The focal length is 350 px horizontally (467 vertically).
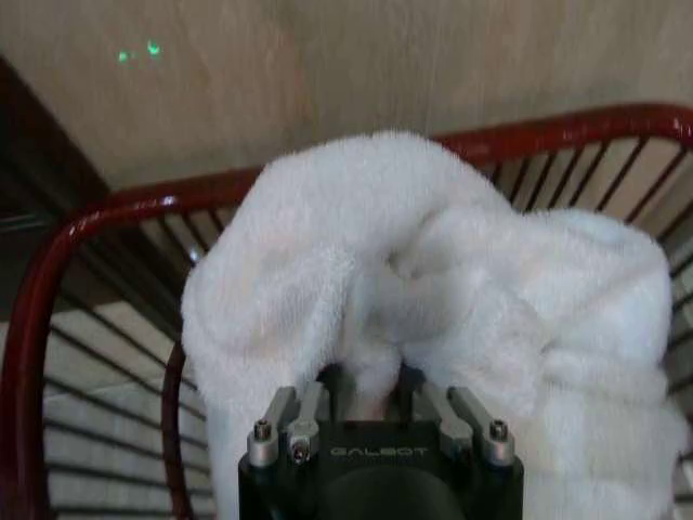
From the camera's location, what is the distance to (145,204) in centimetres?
22.8

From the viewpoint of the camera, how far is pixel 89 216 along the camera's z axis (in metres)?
0.23

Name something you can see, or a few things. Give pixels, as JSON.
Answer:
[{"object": "towel", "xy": [433, 294]}]
